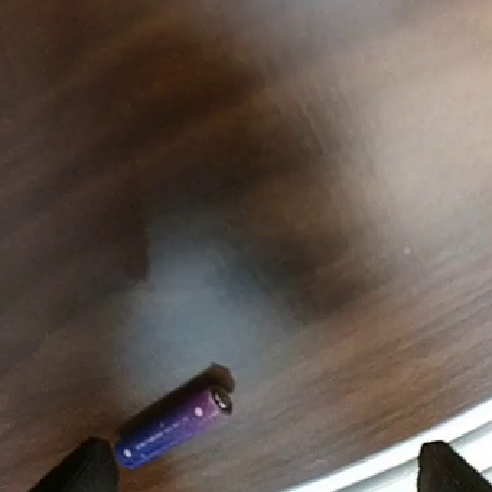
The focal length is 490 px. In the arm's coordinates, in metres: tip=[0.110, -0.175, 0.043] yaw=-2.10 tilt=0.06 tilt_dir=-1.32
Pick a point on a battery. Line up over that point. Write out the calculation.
Battery: pixel (198, 410)
Going straight down, the gripper lands at: (259, 355)
Gap right in the picture ≈ -0.017 m
Gap up in the picture ≈ -0.015 m
Picture right, in the arm's axes = (cos(yaw), sin(yaw)) = (cos(-2.10), sin(-2.10)) = (-0.505, -0.863)
Picture up, in the arm's axes = (-sin(yaw), cos(yaw)) = (0.863, -0.505)
Move = gap right × picture right + gap up × picture up = -0.017 × (-0.505, -0.863) + (-0.015) × (0.863, -0.505) = (-0.004, 0.022) m
Target = tip + move = (0.110, -0.175) + (-0.004, 0.022) = (0.106, -0.153) m
Distance to move = √((-0.004)² + 0.022²) = 0.022 m
Lined up already (within 0.02 m)? 0.022 ≥ 0.02, so no
